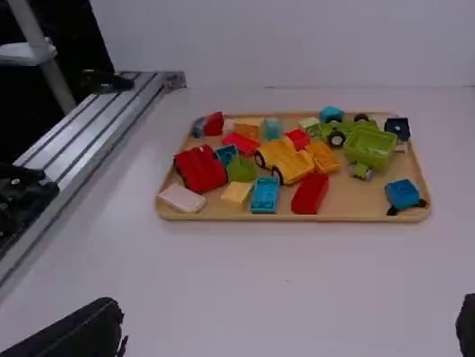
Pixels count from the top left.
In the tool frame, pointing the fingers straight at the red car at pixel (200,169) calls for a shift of 13.3 cm to the left and 13.1 cm down.
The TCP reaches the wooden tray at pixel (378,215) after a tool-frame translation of 11.5 cm to the right, 16.5 cm down and 33.2 cm forward.
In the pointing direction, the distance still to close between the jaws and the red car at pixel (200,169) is 40.4 cm.
